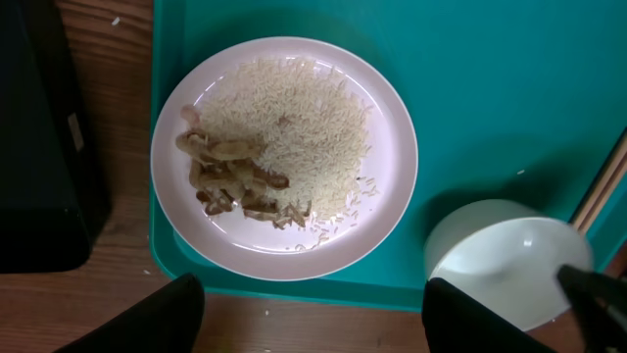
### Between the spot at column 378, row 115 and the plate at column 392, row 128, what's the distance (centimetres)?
~1.4 cm

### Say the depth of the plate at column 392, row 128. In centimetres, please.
~22.5 cm

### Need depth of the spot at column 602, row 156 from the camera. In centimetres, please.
~26.5 cm

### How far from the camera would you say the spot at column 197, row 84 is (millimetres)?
~199 mm

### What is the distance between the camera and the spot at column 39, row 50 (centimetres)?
~17.3 cm

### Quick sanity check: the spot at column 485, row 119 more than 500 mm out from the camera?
No

